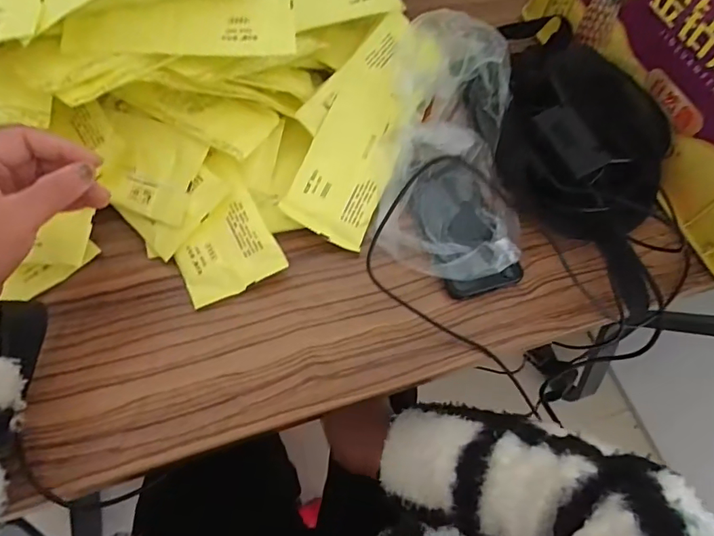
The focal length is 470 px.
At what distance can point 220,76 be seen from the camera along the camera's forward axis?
39.6cm

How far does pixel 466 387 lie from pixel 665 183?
1.459ft

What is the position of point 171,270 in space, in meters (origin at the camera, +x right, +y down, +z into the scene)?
(-0.162, 0.002, 0.421)

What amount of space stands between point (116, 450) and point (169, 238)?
0.174m

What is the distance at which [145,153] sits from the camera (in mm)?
427

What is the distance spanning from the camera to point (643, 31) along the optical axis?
1.580 feet

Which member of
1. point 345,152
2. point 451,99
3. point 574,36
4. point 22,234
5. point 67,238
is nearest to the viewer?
point 22,234

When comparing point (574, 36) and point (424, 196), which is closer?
point (424, 196)

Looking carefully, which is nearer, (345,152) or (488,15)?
(345,152)

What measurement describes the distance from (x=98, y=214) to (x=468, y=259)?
0.336 metres

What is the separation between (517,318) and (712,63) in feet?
0.963

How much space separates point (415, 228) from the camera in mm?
452

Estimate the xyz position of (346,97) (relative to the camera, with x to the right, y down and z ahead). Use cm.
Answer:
(-0.9, -16.8, 47.3)

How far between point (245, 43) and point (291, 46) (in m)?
0.037

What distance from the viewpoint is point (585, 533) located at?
286mm

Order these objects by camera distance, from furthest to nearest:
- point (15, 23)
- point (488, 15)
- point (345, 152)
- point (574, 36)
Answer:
1. point (488, 15)
2. point (574, 36)
3. point (345, 152)
4. point (15, 23)

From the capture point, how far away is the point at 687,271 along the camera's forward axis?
1.557ft

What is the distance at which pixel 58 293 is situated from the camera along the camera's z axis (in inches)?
15.77

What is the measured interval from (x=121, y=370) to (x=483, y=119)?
430mm

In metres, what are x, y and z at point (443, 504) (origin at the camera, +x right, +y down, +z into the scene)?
(0.072, 0.195, 0.378)

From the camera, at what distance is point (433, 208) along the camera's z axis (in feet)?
1.521

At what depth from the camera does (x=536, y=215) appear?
1.555 feet

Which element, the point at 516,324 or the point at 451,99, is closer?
the point at 516,324
